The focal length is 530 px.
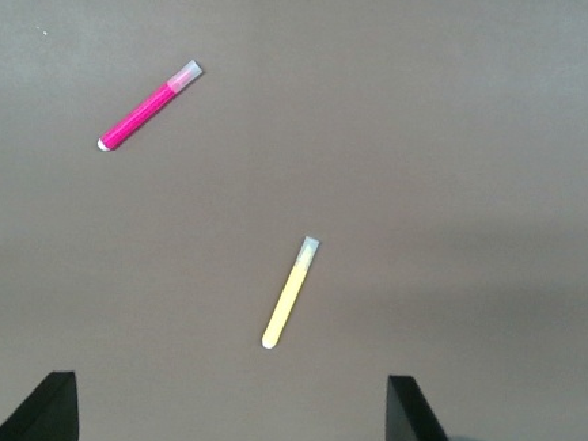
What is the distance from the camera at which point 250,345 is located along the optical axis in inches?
23.31

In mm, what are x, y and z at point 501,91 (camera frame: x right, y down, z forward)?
(214, -133, 543)

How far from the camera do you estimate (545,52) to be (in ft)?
1.759

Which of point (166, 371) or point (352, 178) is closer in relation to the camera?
point (352, 178)

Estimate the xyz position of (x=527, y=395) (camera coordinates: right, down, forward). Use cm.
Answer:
(26.4, 19.8, 61.2)

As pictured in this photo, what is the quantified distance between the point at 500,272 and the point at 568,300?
8.4 centimetres

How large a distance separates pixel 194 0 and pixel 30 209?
0.283m

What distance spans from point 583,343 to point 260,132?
428 mm

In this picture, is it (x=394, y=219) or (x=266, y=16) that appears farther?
(x=394, y=219)

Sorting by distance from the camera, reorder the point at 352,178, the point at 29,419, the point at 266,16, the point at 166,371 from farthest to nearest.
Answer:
the point at 166,371
the point at 352,178
the point at 266,16
the point at 29,419

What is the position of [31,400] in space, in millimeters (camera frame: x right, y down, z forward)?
(-65, 45, 130)

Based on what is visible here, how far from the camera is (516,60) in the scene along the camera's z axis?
0.537 metres

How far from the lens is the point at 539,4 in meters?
0.526

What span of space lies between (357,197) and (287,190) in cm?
7.5

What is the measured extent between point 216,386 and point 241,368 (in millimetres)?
35

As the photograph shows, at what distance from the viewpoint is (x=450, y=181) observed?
22.07 inches

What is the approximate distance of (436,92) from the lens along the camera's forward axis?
1.777 feet

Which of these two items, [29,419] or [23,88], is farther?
[23,88]

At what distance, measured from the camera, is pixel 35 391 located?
13.4 cm

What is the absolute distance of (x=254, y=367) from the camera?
23.52 inches

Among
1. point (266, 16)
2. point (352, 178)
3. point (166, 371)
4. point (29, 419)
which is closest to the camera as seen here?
point (29, 419)

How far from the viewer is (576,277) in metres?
0.585

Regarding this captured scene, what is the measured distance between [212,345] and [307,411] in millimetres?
134
